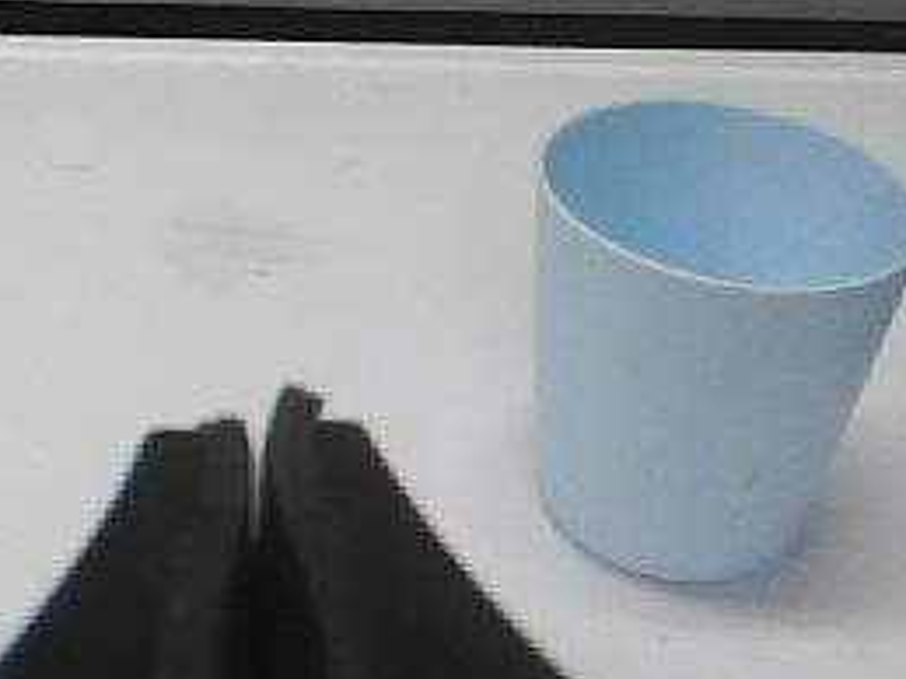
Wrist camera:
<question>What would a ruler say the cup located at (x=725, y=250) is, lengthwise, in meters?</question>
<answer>Approximately 0.102 meters.</answer>
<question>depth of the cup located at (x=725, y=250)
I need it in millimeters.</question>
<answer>Its depth is about 391 millimeters.</answer>
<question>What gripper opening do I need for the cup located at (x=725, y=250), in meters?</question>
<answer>roughly 0.066 meters</answer>
